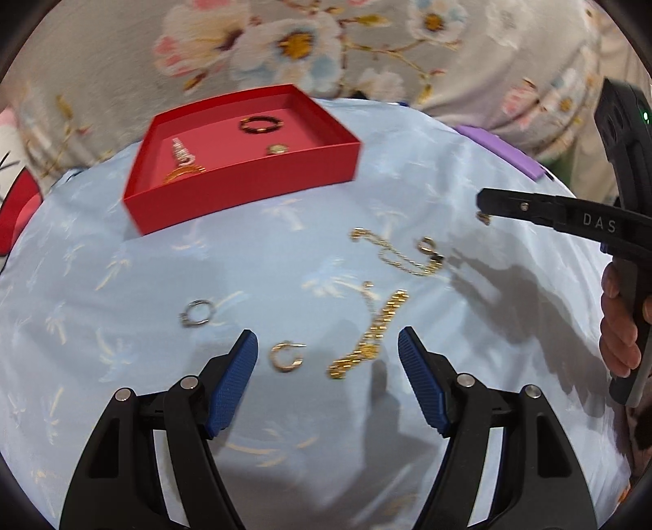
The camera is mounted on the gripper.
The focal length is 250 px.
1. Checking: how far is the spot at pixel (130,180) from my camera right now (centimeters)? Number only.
18.4
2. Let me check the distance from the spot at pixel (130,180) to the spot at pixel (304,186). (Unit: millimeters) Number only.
185
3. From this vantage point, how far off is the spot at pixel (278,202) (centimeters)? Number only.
23.6
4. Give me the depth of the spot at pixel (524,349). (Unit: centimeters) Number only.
13.8
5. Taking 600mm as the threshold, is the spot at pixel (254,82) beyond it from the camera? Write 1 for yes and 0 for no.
0
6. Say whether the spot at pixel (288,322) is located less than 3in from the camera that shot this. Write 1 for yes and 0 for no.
0
